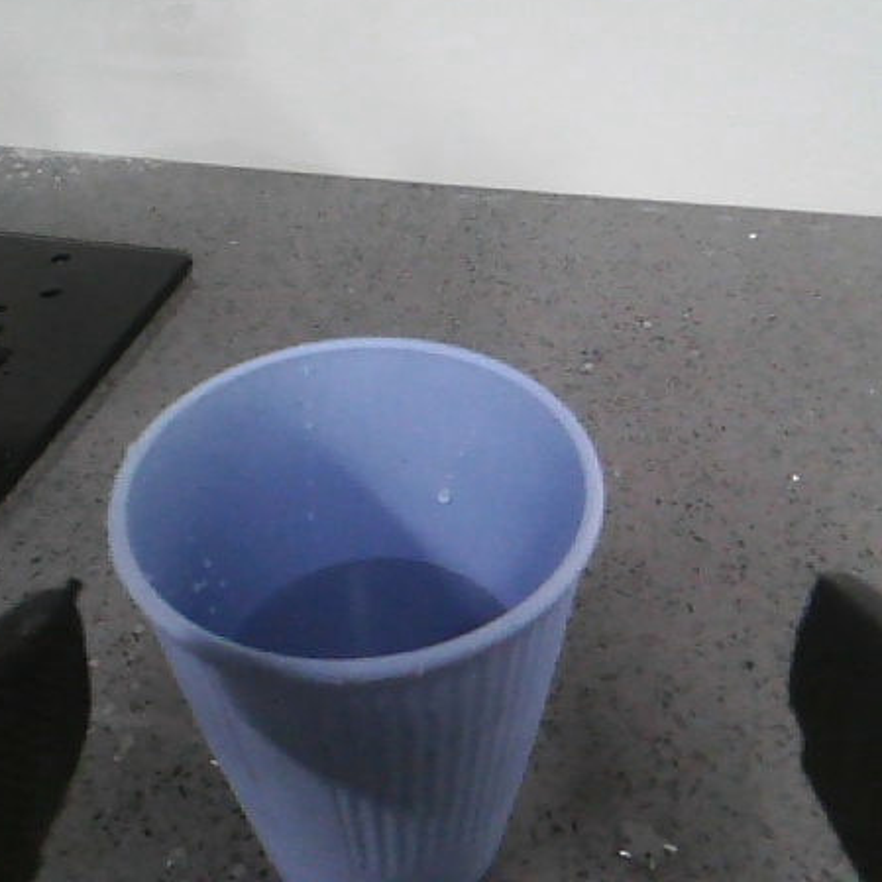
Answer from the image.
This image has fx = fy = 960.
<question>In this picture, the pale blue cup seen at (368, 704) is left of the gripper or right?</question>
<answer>I'm going with left.</answer>
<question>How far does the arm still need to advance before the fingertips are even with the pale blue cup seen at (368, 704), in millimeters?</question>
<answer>Looks like 13 mm.</answer>
